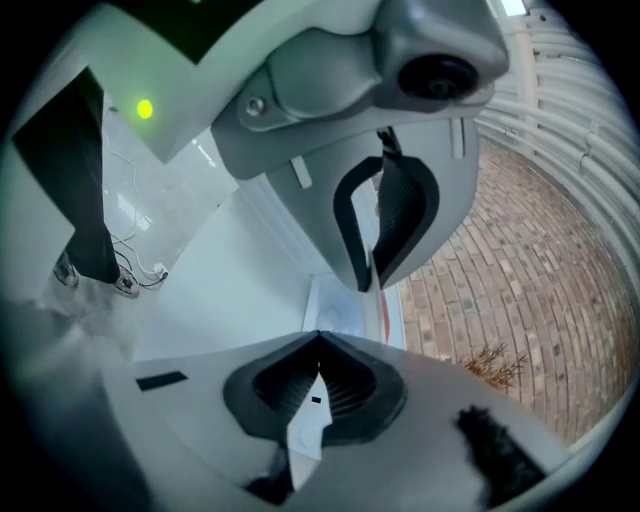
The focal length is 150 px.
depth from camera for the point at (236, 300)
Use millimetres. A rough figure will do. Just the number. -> 234
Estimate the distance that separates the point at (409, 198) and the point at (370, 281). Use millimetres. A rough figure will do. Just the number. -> 67
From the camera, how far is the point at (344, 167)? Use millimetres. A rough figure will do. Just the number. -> 65
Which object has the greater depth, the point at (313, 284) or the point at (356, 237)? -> point at (313, 284)
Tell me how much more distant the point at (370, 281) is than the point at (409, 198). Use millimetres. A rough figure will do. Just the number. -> 29
